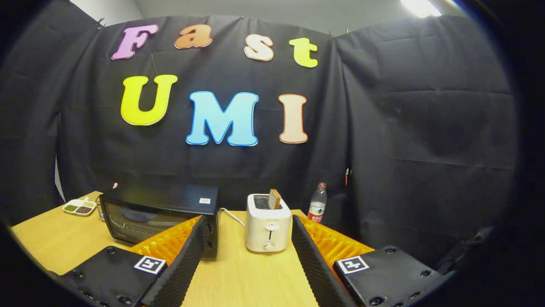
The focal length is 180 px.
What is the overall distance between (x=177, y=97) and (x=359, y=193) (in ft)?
3.480

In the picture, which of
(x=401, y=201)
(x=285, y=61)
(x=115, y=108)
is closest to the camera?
(x=401, y=201)

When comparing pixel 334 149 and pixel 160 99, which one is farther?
pixel 334 149

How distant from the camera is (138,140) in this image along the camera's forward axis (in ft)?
2.495

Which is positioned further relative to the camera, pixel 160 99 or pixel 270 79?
pixel 270 79

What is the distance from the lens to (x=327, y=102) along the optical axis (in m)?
1.008

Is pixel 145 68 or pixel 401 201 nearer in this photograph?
pixel 401 201

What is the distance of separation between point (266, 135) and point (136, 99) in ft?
2.507

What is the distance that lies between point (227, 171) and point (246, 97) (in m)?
0.456

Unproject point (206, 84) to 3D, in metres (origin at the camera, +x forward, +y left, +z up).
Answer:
(0.866, 0.347, 0.423)

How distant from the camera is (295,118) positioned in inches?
39.04

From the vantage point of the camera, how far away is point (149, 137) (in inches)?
30.72

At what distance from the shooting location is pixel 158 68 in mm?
785

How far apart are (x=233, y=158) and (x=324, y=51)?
40.50 inches

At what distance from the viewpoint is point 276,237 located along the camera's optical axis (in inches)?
17.04

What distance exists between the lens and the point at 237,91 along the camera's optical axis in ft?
2.996

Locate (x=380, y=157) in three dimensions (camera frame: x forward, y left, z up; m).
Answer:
(0.714, -0.484, -0.025)

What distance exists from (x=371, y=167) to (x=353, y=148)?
0.153 m

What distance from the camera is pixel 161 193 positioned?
41.8 cm

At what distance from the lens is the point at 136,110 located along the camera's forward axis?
75.2 centimetres

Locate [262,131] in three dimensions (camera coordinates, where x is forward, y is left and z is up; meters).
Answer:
(0.947, 0.051, 0.132)

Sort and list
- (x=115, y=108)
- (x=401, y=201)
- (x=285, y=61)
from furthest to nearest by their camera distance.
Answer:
(x=285, y=61) → (x=115, y=108) → (x=401, y=201)

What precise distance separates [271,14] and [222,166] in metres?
1.364
